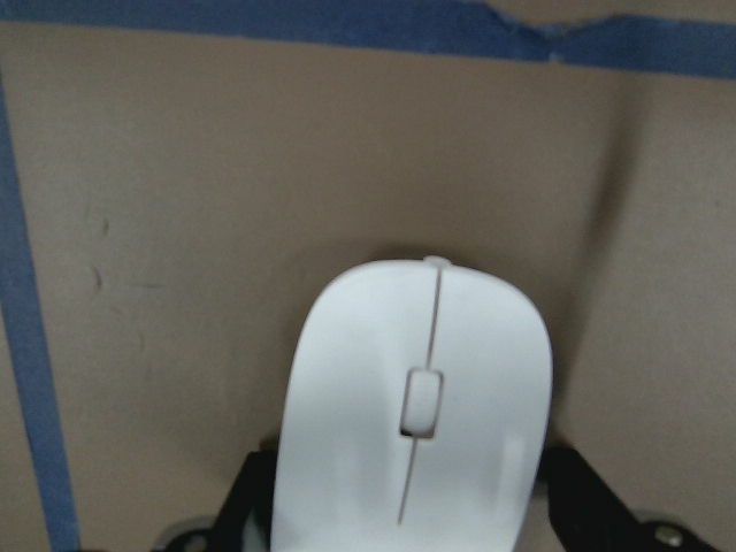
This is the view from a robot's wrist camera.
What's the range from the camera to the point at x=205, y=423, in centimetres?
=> 14.2 cm from the camera.
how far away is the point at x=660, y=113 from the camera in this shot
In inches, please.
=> Close to 4.3 in.
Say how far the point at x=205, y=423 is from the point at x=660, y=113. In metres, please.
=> I get 0.130 m.
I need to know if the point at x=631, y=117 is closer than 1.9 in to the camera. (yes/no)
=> no
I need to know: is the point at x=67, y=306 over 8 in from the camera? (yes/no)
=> no
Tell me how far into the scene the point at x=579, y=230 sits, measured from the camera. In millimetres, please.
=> About 118 mm.
